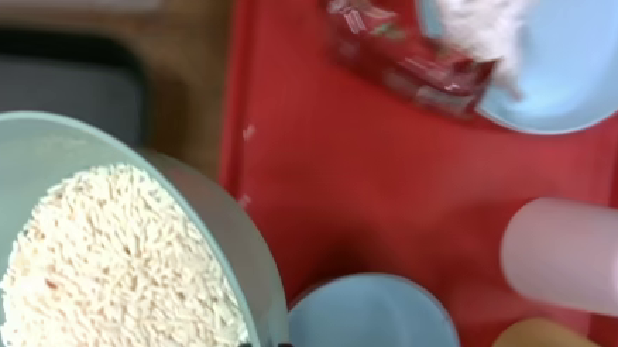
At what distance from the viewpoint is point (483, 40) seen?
268mm

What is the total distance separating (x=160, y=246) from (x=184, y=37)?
20.1 centimetres

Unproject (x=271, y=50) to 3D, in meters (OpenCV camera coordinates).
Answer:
(-0.025, -0.079, 0.299)

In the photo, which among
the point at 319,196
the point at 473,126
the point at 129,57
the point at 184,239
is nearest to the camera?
the point at 184,239

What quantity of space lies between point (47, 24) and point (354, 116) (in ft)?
0.65

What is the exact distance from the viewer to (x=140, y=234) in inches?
4.78

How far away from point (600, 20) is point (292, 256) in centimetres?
27.4

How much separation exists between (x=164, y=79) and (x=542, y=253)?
0.863 feet

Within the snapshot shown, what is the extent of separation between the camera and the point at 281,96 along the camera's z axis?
29.9cm

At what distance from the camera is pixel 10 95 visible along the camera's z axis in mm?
263

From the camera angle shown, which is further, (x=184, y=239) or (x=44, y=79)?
(x=44, y=79)

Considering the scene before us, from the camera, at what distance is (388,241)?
314mm

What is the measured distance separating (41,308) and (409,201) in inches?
9.48

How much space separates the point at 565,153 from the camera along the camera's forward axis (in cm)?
34.3

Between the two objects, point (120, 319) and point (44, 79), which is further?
point (44, 79)

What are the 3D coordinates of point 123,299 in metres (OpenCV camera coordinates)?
(-0.052, 0.036, 0.123)

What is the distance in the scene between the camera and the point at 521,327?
1.073ft

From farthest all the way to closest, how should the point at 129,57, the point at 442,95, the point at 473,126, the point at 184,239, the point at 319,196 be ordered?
the point at 473,126
the point at 319,196
the point at 442,95
the point at 129,57
the point at 184,239

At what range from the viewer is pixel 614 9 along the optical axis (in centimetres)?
34.9

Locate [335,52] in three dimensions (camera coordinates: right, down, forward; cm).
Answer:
(1.6, -7.7, 30.1)

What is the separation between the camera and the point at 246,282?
9.4 centimetres

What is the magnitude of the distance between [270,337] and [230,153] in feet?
0.67
